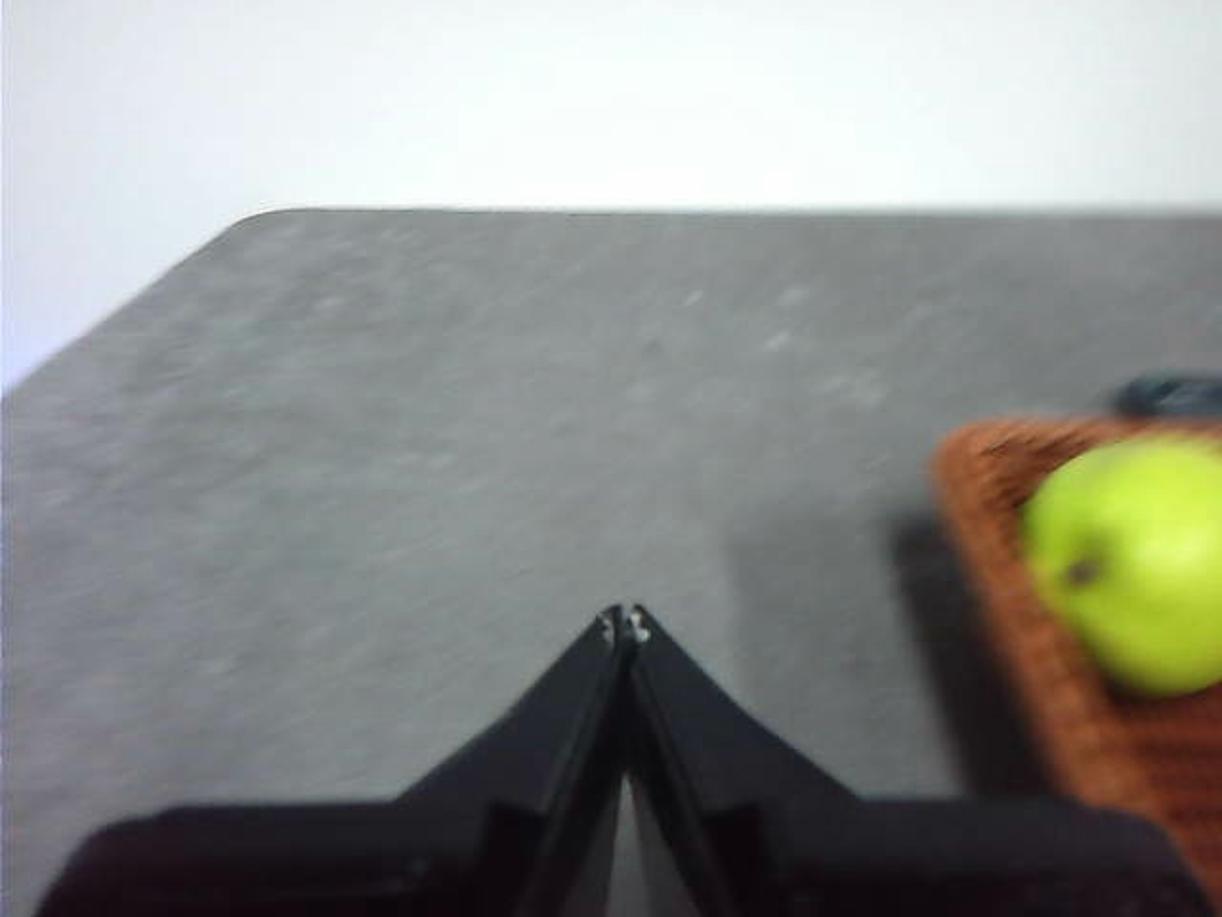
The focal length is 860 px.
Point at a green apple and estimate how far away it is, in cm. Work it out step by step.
Pixel: (1121, 526)
Edge pixels: (1121, 442), (1121, 684)
Apparent span = 684 - 442 = 242 px
Real span: about 7.1 cm
Depth = focal length * real span / apparent span = 860 * 7.1 / 242 = 25.2 cm
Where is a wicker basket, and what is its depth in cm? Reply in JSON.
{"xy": [1142, 755], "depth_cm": 24.7}
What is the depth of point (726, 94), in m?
0.699
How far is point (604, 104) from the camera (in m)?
0.703
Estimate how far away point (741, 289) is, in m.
0.597
